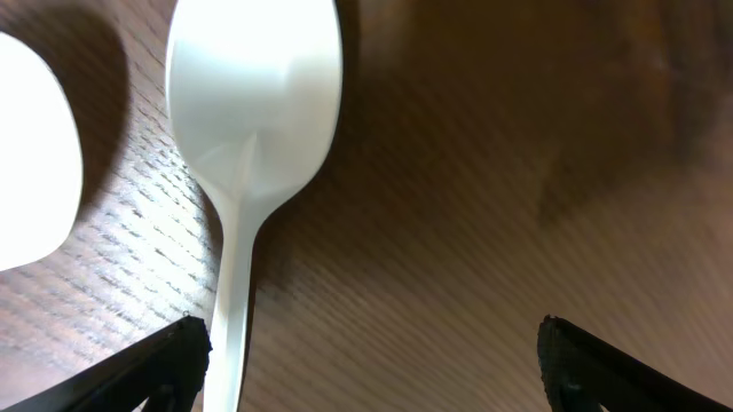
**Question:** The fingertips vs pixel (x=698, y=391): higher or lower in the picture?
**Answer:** higher

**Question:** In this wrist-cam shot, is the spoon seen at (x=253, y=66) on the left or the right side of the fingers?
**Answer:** left

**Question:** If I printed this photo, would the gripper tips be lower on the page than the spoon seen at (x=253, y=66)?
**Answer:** yes

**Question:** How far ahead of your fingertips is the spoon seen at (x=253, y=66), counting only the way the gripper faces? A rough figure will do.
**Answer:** roughly 2 centimeters

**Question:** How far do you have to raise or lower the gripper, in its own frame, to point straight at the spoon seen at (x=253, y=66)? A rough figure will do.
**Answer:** up by 6 centimeters

